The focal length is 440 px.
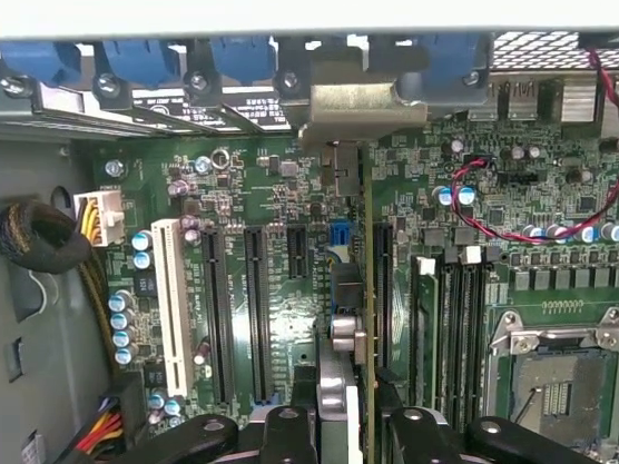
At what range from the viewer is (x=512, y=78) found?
17.5cm

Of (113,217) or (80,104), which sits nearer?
(80,104)

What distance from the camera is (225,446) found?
0.093 m

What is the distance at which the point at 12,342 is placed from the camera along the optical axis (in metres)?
0.161

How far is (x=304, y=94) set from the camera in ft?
0.324

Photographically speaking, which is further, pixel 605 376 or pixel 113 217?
pixel 605 376

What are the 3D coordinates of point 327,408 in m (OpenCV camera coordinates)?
(0.005, 0.048, 0.117)

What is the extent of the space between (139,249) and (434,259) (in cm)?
14.1

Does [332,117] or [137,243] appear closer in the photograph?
[332,117]

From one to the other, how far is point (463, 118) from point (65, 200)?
18.5 cm

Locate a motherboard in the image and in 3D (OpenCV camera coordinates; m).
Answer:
(245, 183), at (-0.030, -0.023, 0.211)

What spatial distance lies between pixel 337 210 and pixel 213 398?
0.117 meters

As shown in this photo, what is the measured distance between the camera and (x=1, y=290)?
0.156m

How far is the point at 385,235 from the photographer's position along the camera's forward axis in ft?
0.676

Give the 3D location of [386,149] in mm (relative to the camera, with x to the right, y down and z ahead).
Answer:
(37, -39, 209)

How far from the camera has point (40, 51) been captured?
0.280 ft

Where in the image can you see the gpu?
(346,305)

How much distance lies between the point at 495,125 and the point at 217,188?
0.446 ft

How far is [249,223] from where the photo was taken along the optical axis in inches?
8.40
